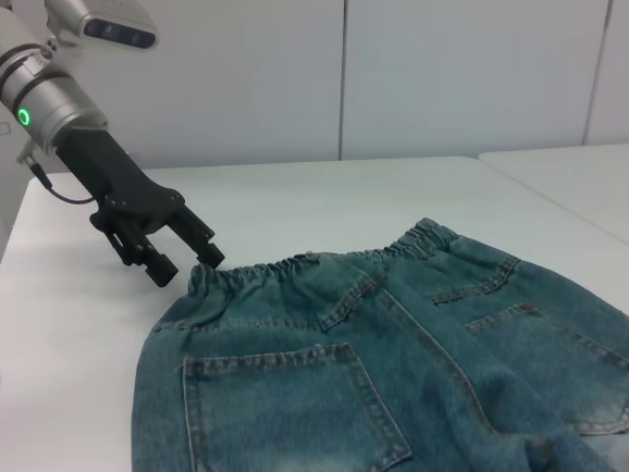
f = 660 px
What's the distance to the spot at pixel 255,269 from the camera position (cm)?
53.3 cm
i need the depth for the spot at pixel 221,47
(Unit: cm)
80.0 cm
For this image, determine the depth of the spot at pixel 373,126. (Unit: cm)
89.1 cm
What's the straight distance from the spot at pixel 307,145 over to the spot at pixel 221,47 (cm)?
16.9 cm
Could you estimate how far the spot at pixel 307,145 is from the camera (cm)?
88.2 cm
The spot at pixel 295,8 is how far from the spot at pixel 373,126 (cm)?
18.9 cm
